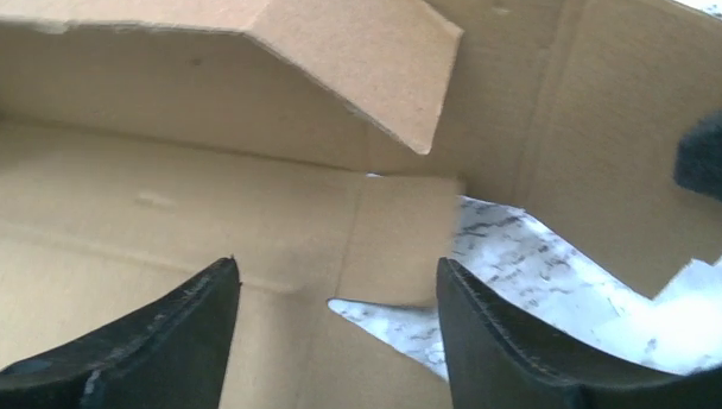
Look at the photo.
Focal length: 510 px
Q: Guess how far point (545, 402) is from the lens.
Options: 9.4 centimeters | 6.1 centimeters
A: 6.1 centimeters
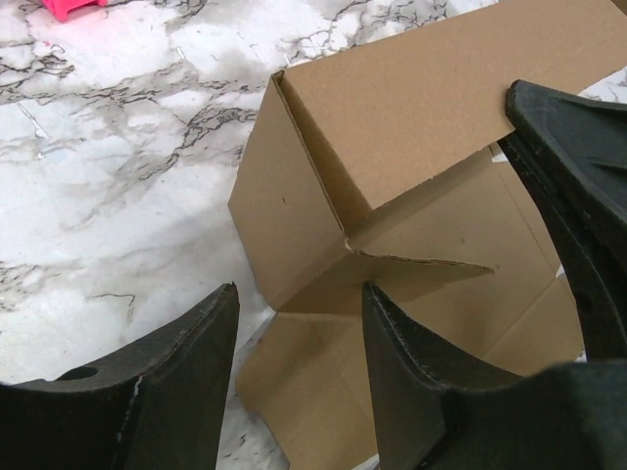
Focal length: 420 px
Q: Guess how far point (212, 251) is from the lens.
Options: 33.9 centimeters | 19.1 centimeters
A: 19.1 centimeters
